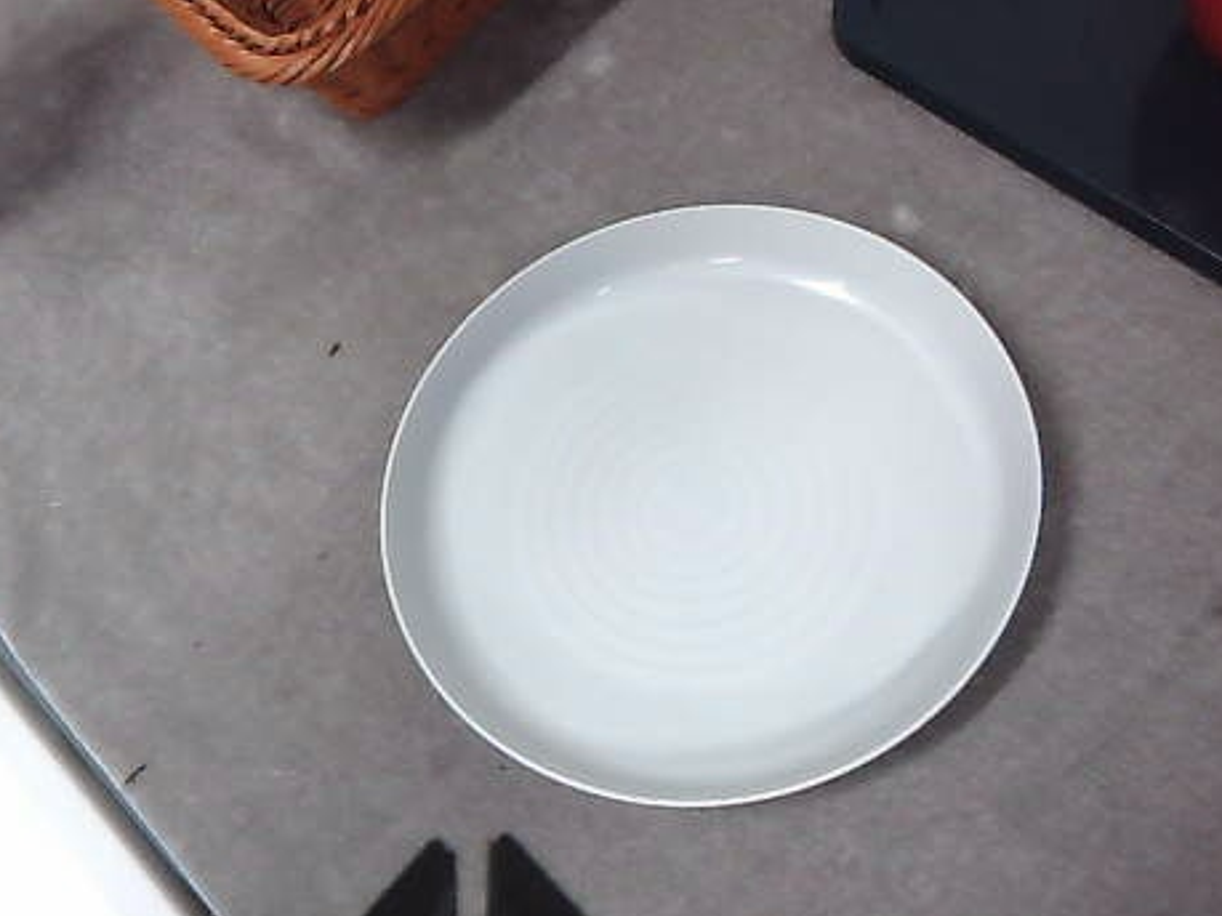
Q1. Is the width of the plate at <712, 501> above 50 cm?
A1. No.

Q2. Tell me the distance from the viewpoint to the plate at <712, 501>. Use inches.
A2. The plate at <712, 501> appears at a camera distance of 14.0 in.

